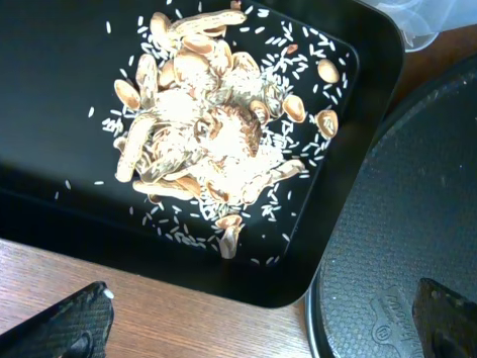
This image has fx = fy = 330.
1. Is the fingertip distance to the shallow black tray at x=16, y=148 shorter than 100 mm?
no
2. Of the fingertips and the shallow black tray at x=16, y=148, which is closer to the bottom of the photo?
the fingertips
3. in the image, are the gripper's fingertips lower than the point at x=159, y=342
no
